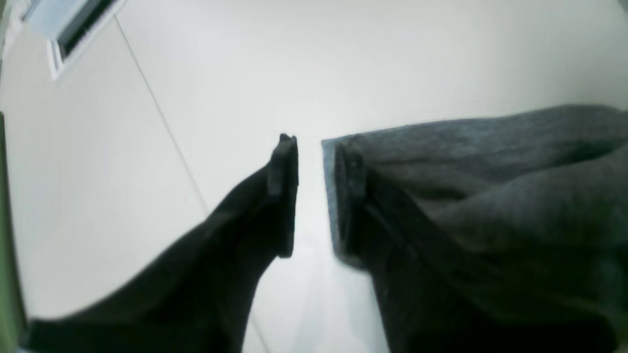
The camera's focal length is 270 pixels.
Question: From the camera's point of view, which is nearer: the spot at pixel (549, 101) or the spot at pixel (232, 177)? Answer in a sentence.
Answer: Of the spot at pixel (549, 101) and the spot at pixel (232, 177), the lower depth value goes to the spot at pixel (549, 101).

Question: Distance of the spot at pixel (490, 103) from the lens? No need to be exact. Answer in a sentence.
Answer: The spot at pixel (490, 103) sits 16 cm from the camera.

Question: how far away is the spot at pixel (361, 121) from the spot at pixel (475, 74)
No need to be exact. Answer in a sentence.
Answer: A straight line from the spot at pixel (475, 74) to the spot at pixel (361, 121) would be 8 cm long.

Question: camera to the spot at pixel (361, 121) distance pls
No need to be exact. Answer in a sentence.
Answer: Measured from the camera, the spot at pixel (361, 121) is 19 cm away.

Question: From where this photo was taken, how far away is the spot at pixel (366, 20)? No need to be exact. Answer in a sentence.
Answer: The image puts the spot at pixel (366, 20) at a depth of 20 cm.

